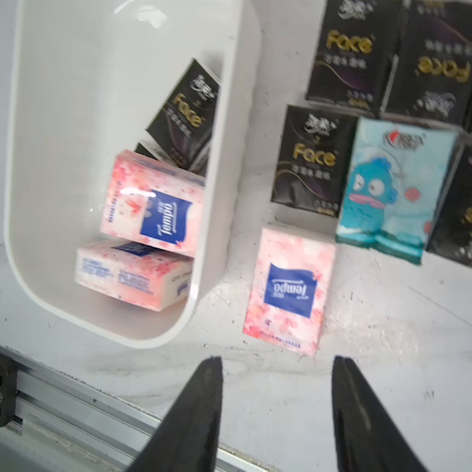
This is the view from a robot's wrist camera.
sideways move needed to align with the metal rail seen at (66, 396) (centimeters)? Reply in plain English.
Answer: To be in line with the metal rail seen at (66, 396), the fingertips should slide 21 cm left.
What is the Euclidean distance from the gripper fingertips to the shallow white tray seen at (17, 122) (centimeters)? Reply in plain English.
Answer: From the fingertips, the distance to the shallow white tray seen at (17, 122) comes to 23 cm.
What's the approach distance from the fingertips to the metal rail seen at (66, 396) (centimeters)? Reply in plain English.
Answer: Ignoring sideways offset, the metal rail seen at (66, 396) is ahead of the fingertips along the tool axis by 13 cm.
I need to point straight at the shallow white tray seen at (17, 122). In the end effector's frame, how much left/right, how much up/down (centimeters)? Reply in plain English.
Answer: To line the gripper up with the shallow white tray seen at (17, 122) in its own frame, it should move 18 cm left and 4 cm up.
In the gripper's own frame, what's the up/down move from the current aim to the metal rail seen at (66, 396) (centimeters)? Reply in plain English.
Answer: According to the wrist camera, the metal rail seen at (66, 396) sits relative to the claw's center line at 21 cm down.
